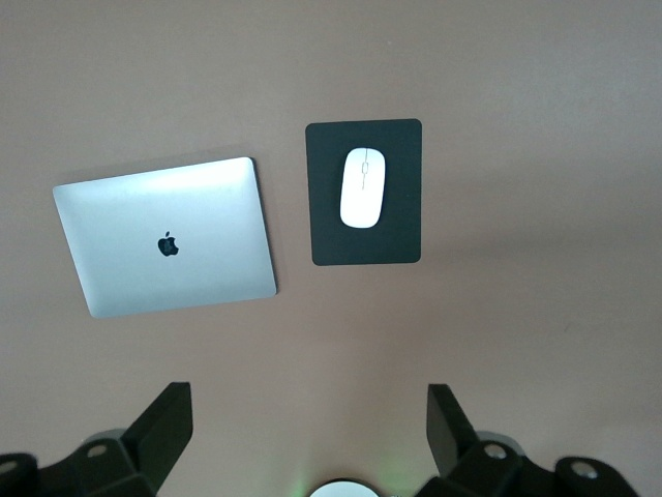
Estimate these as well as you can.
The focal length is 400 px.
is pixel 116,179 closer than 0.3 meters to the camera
No

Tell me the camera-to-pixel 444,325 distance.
0.636 meters

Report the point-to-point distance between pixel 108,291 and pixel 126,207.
0.141 meters

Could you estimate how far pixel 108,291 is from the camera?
0.628 meters

